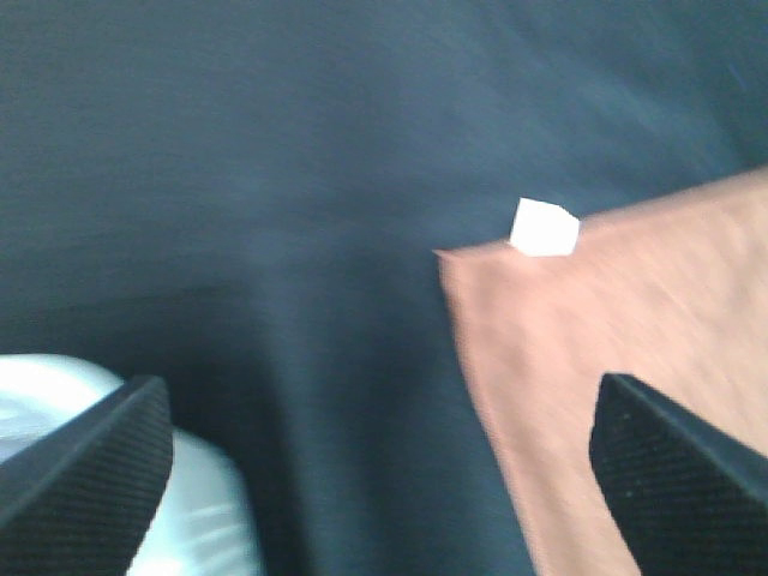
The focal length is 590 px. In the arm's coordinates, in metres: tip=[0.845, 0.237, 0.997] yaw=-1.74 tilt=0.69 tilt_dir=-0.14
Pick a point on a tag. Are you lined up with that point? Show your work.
Tag: pixel (543, 228)
Where the gripper would land if it went straight down: (378, 448)
Gap right in the image ≈ 0.113 m
Gap up in the image ≈ 0.149 m
Image right, in the arm's axes = (cos(yaw), sin(yaw)) = (cos(-1.74), sin(-1.74)) = (-0.168, -0.986)
Image up, in the arm's axes = (-sin(yaw), cos(yaw)) = (0.986, -0.168)
Move = gap right × image right + gap up × image up = 0.113 × (-0.168, -0.986) + 0.149 × (0.986, -0.168) = (0.128, -0.136) m
Target = tip + move = (0.845, 0.237) + (0.128, -0.136) = (0.973, 0.101) m
Length of the move = √(0.128² + (-0.136)²) = 0.187 m
Lined up (within 0.02 m)? 0.187 ≥ 0.02, so no
